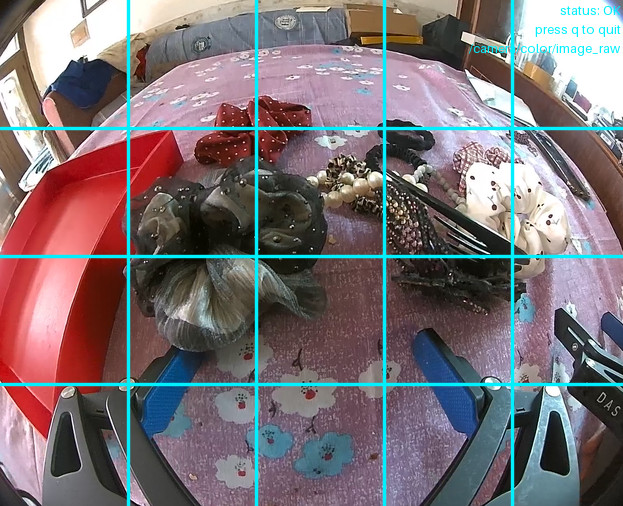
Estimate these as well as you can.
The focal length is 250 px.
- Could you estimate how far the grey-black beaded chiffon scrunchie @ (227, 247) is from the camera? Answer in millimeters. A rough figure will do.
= 98
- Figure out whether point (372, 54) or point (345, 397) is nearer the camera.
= point (345, 397)
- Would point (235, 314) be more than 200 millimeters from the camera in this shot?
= No.
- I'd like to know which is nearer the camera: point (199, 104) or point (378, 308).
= point (378, 308)
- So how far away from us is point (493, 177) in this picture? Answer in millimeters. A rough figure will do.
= 121
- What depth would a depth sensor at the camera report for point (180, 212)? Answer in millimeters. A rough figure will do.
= 95
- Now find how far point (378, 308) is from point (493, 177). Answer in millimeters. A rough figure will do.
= 112
